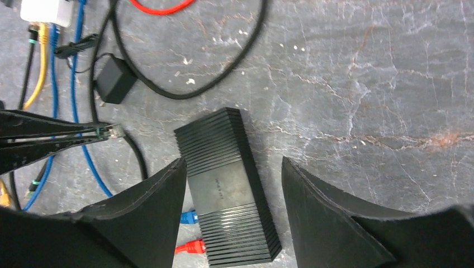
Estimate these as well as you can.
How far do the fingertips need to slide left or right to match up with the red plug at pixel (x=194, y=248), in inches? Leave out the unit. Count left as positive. +1.6
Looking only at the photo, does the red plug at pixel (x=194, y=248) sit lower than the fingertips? yes
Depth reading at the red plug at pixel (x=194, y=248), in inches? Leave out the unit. 9.8
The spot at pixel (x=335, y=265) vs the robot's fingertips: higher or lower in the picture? lower
